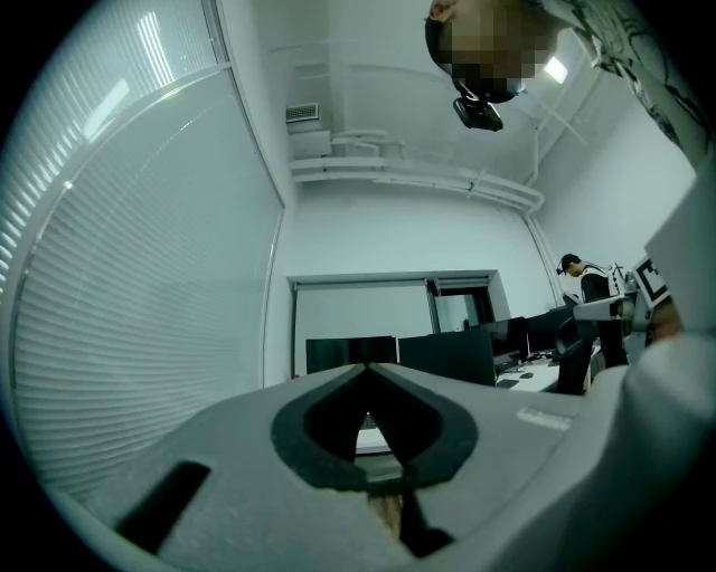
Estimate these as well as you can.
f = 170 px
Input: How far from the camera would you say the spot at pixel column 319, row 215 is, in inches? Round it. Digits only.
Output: 67
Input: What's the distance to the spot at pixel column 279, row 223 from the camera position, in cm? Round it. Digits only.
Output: 131
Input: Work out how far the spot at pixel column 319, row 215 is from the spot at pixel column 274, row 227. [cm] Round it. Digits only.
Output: 58
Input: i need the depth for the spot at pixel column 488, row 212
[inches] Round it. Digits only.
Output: 73
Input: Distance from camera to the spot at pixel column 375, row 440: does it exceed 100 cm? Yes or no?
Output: No.
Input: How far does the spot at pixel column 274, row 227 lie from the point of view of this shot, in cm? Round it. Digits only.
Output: 124
